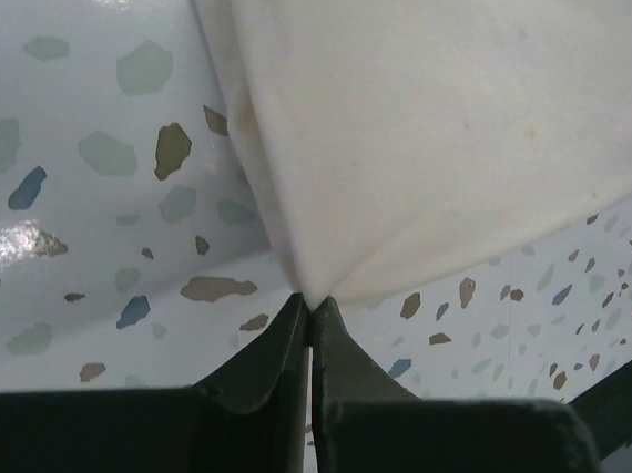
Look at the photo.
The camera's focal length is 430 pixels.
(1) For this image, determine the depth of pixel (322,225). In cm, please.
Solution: 18.5
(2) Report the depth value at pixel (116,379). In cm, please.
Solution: 18.0
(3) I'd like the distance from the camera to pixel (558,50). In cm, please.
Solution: 20.7
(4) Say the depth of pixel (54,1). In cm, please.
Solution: 12.7
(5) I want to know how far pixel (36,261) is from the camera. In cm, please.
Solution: 15.1
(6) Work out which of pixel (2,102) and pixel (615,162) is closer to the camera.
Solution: pixel (2,102)
